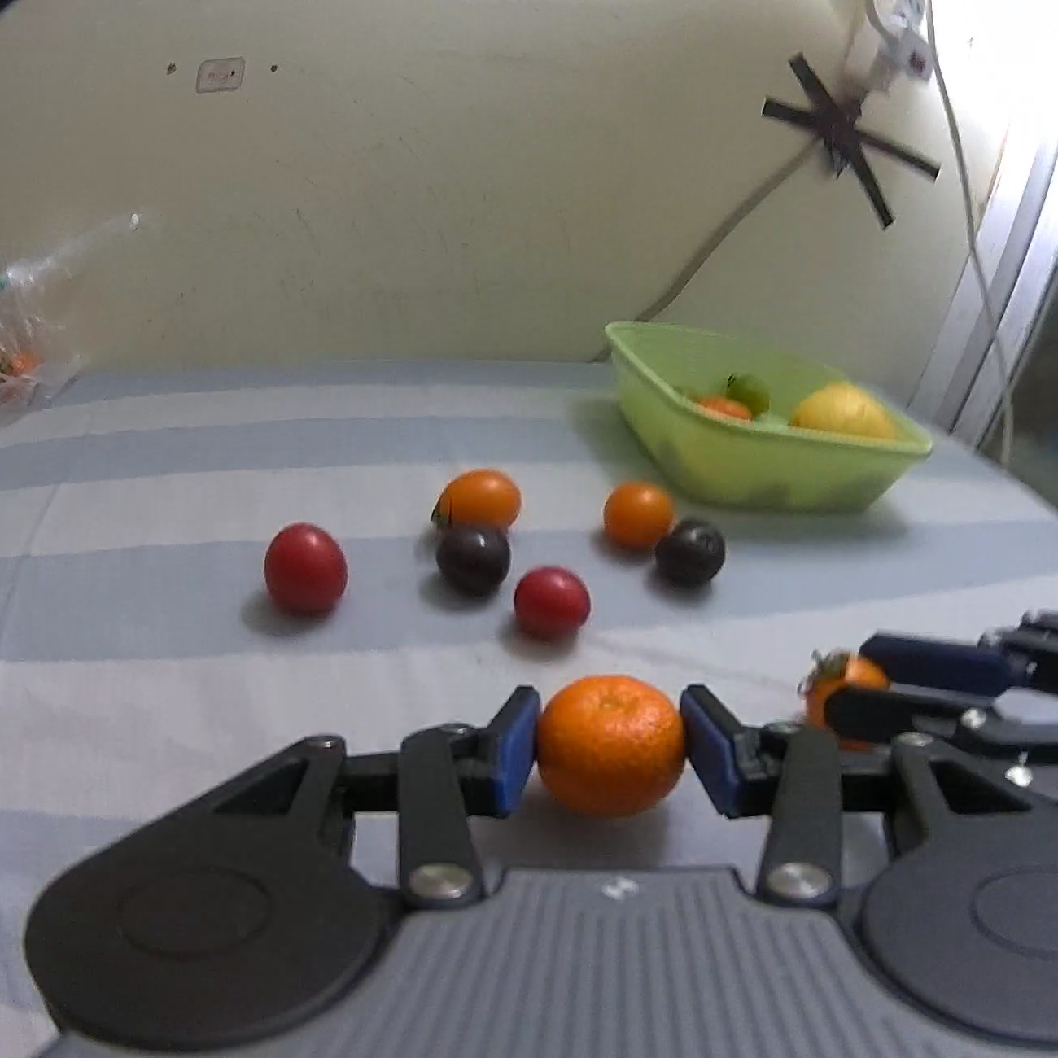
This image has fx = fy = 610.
To get to the orange at x=611, y=740, which way along the depth axis does the red fruit at x=553, y=604 move, closer to the camera or farther from it?

closer

Picture-wise, does getting the red cherry tomato at x=303, y=560 to the orange at x=611, y=740 require moving it down or up?

down

To bring the red cherry tomato at x=303, y=560 to the green basket at x=719, y=461, should the robot move it toward the left or the right side of the image?

right

Measured from the camera, is the orange at x=611, y=740 farther or closer than the green basket at x=719, y=461?

closer

With the gripper camera view in mind, would the red fruit at x=553, y=604 be wider than 4 cm? Return a boolean.

false

As seen in the frame, should the green basket at x=719, y=461 be carried up or down to reach the orange at x=611, y=740?

down

